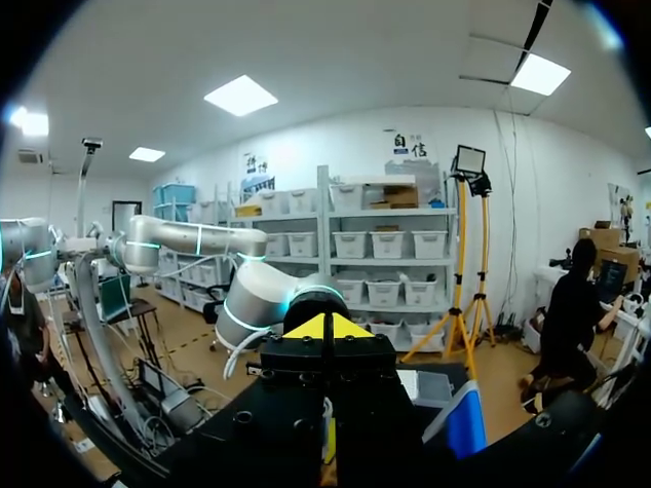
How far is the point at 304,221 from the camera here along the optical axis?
94.41 inches

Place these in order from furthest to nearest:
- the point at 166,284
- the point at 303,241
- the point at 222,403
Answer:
the point at 166,284, the point at 303,241, the point at 222,403

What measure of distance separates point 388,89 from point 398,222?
1406 millimetres

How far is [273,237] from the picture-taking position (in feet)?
6.94

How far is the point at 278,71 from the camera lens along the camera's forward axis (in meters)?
1.45

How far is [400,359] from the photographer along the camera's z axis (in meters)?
1.67

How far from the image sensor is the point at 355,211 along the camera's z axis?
182.2 cm

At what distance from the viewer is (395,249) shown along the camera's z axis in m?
1.74

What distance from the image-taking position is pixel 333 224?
204.5cm

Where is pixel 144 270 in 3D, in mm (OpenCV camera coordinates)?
(-544, 85, 479)

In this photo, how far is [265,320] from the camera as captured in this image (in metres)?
0.34

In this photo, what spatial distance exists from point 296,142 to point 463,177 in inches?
79.54

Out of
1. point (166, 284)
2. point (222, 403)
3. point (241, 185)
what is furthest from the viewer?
point (166, 284)

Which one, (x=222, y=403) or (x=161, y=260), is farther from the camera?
(x=161, y=260)

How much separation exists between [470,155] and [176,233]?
179.1 cm

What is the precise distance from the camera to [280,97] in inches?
74.85

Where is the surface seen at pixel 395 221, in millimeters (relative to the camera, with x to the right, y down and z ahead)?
(708, -226, 2100)

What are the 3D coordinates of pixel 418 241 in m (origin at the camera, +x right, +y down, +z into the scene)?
(0.755, -0.013, 1.653)

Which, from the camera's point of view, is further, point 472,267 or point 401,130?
point 401,130

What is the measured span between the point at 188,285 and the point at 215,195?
1666 mm

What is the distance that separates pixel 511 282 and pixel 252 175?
3.56 metres

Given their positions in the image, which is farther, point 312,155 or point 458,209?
point 312,155

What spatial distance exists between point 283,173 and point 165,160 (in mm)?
2855
